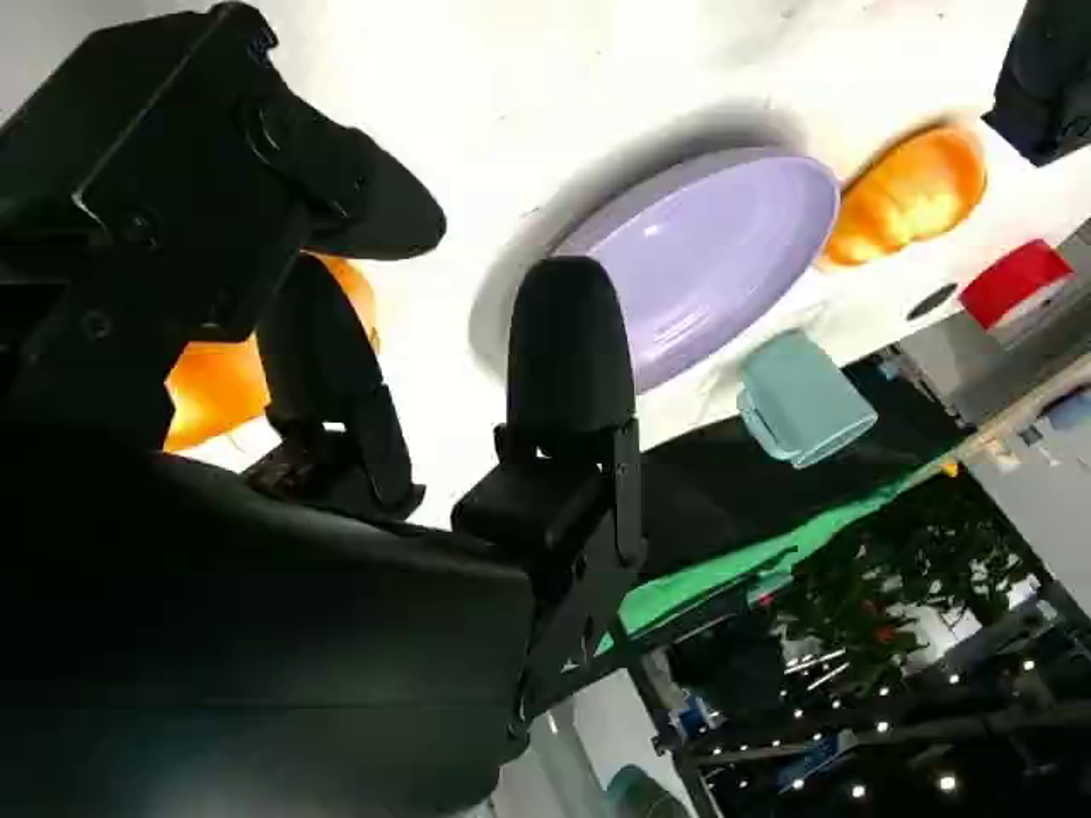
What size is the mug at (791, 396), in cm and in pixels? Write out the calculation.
Physical span ~ 11.2 cm
Opposite edges: (754, 351), (837, 451)
Span in pixels = sqrt((837 - 754)**2 + (451 - 351)**2) = 130 px
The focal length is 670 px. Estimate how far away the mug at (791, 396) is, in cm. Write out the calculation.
Distance = focal length * physical span / span in pixels = 670 * 11.2 / 130 = 57.7 cm
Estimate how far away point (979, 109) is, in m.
0.375
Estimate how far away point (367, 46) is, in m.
0.179
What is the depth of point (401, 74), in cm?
19.0
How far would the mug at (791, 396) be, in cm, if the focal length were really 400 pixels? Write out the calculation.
Distance = focal length * physical span / span in pixels = 400 * 11.2 / 130 = 34.5 cm
